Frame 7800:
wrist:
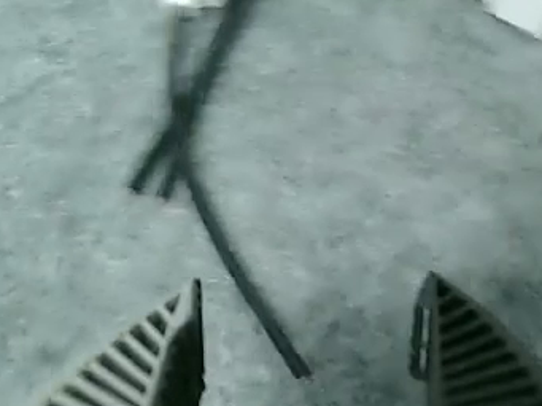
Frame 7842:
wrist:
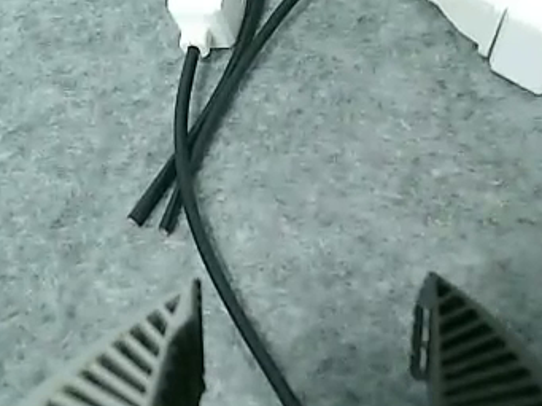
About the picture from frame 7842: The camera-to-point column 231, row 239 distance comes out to 8.5 inches.
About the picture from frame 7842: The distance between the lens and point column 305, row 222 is 8.5 inches.
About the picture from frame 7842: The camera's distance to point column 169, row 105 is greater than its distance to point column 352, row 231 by 1.3 inches.
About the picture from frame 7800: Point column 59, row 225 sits 8.5 inches from the camera.
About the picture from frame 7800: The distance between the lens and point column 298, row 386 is 7.2 inches.
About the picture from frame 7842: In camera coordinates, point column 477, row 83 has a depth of 9.1 inches.
